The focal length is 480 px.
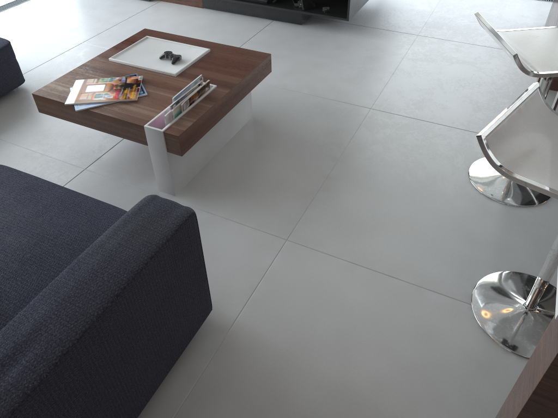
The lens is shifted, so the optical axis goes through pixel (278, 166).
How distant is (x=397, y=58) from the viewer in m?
3.12

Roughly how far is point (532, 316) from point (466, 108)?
135 cm

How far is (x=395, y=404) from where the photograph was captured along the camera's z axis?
1.39m

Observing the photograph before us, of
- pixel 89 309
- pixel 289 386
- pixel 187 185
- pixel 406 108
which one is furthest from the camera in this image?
pixel 406 108

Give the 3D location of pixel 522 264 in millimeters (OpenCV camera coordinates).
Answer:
(904, 366, 1784)

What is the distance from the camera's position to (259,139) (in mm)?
2437

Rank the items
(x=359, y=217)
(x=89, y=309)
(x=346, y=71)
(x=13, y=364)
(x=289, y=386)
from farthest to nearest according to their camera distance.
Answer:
(x=346, y=71) > (x=359, y=217) > (x=289, y=386) > (x=89, y=309) > (x=13, y=364)

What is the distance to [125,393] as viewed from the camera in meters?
1.25

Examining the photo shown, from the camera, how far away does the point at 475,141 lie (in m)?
2.39

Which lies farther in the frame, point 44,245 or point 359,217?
point 359,217

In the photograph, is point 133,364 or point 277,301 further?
point 277,301

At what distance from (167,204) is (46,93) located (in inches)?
46.6

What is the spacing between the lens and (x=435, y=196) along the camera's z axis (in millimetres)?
2085

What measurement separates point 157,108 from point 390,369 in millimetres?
1347

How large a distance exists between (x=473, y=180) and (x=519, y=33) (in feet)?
2.12

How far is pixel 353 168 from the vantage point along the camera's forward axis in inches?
88.2

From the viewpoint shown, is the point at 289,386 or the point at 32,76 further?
the point at 32,76

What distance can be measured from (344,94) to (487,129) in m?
1.58

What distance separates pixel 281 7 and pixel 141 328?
2.80 m

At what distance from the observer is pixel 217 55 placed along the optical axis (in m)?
2.43

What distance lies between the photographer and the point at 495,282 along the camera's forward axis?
5.61ft

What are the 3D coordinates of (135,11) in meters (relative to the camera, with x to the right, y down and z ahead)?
(-1.14, -1.24, 3.85)

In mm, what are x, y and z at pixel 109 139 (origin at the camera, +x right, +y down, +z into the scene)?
(-865, -136, 2460)
